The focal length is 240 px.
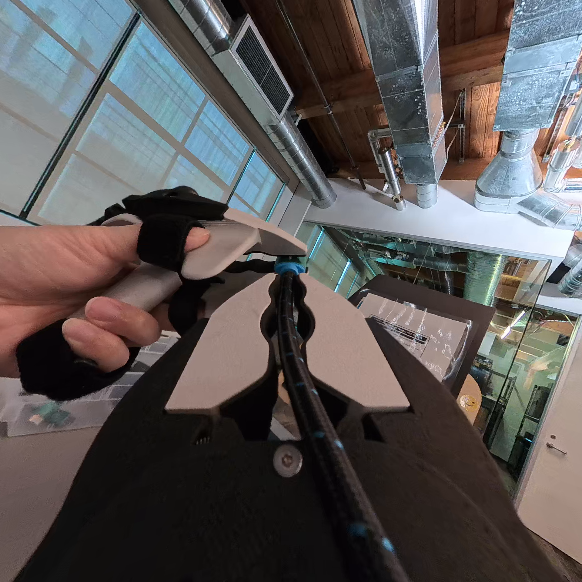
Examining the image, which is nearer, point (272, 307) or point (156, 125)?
point (272, 307)

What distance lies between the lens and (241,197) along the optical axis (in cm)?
343.9

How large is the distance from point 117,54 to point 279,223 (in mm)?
2472

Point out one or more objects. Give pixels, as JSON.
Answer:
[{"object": "blurred clear bin", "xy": [47, 415]}, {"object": "black braided HDMI cable", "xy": [310, 396]}]

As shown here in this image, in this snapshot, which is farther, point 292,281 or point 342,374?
point 292,281

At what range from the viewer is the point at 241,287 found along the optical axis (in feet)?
0.56

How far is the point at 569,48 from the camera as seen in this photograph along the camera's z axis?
1.25 metres

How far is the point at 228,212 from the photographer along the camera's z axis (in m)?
0.15

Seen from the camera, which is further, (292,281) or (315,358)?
(292,281)

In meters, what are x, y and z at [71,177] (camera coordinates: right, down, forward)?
(-1.915, -0.986, 2.126)

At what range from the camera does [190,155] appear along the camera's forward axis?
2.79 meters

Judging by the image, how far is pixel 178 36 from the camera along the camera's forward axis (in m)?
2.27

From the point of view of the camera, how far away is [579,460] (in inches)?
100.62

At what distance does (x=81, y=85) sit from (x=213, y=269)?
119.73 inches

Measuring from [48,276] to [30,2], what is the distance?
3.11m

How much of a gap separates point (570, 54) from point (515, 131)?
1.698ft

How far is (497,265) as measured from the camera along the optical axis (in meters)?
3.44

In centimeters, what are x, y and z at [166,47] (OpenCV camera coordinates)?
(-119.1, -233.6, 234.2)
